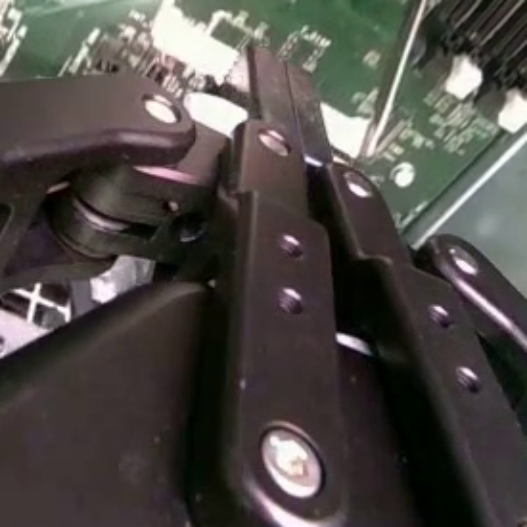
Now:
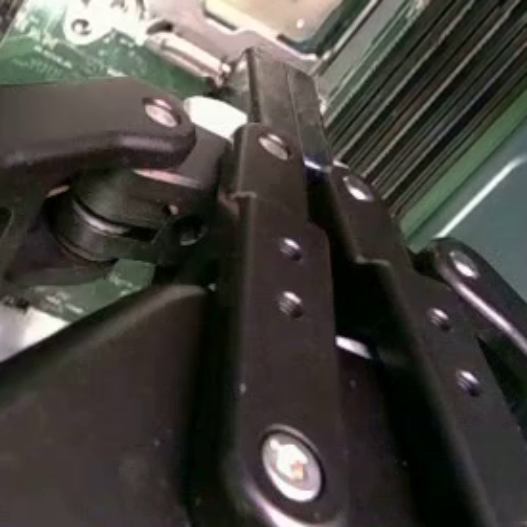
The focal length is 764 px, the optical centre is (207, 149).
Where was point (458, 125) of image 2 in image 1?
out of view
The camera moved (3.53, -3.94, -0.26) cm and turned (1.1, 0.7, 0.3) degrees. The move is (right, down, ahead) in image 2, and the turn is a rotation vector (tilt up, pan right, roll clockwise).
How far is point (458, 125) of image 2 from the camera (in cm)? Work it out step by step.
Same point in image 1: out of view, so can't triangulate
Depth ≈ 21.2 cm
